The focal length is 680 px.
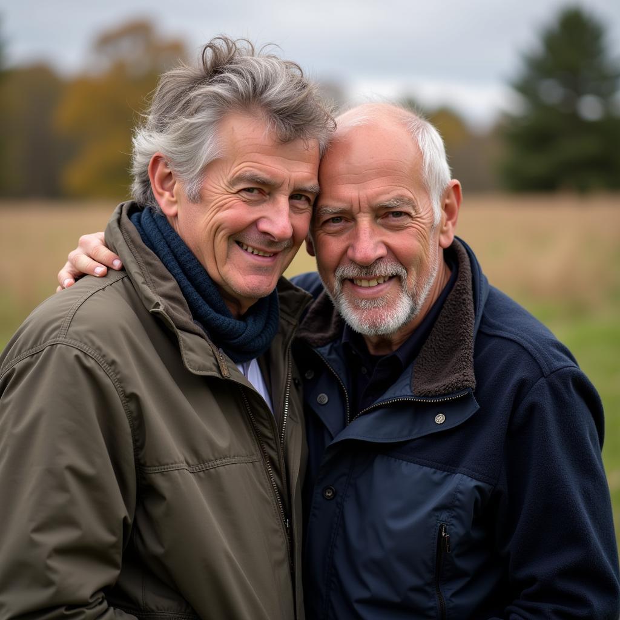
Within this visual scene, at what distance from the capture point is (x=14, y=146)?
35.8 metres

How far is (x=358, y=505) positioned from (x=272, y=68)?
63.4 inches

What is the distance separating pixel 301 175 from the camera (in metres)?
2.53

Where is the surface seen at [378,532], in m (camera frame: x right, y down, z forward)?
(0.24, 0.78, 2.38)

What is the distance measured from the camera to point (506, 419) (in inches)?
89.9

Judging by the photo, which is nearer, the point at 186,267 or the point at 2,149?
the point at 186,267

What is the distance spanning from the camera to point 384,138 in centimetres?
270

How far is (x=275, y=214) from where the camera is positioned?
8.22 feet

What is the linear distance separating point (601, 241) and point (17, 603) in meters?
13.7

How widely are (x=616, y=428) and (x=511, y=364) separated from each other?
3.96 m

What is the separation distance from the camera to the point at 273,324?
2.63 m

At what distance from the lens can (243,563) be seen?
217 cm

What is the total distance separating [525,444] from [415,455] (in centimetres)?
37

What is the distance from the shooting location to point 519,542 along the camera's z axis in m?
2.25

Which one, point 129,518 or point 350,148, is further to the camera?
point 350,148

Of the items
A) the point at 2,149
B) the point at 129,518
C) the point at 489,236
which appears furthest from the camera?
the point at 2,149

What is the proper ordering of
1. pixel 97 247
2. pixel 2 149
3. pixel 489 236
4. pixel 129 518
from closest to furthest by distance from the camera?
pixel 129 518 → pixel 97 247 → pixel 489 236 → pixel 2 149

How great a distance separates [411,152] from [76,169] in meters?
35.6

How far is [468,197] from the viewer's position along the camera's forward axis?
86.9ft

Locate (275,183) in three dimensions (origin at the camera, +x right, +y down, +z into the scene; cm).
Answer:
(-12, -46, 246)

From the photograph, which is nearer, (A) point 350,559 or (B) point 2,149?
(A) point 350,559

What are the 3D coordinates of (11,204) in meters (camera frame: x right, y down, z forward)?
(-9.99, -3.52, 22.78)

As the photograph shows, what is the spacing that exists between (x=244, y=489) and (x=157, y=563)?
1.14ft
